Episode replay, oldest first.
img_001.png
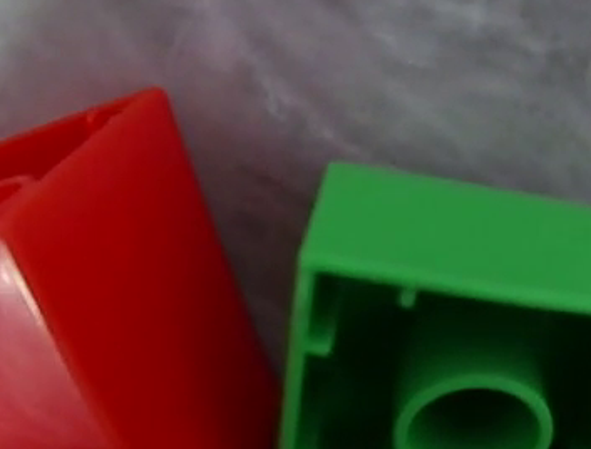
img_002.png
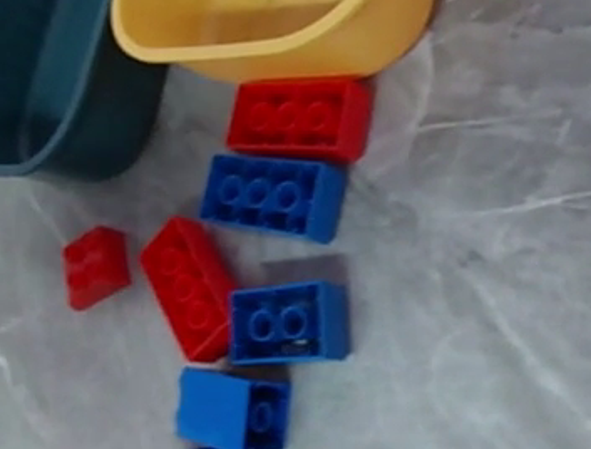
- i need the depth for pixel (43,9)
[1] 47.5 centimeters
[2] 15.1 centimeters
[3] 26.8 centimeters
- 1
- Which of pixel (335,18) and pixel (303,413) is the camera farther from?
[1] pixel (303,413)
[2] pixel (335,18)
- 1
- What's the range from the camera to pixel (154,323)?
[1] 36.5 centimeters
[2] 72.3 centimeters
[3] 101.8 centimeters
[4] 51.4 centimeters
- 1
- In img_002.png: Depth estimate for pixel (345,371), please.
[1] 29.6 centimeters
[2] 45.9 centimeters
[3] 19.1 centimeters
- 1
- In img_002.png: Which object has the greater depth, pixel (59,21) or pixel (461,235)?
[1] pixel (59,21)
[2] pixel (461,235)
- 1
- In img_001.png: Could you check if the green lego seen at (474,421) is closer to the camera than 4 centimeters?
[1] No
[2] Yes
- 1
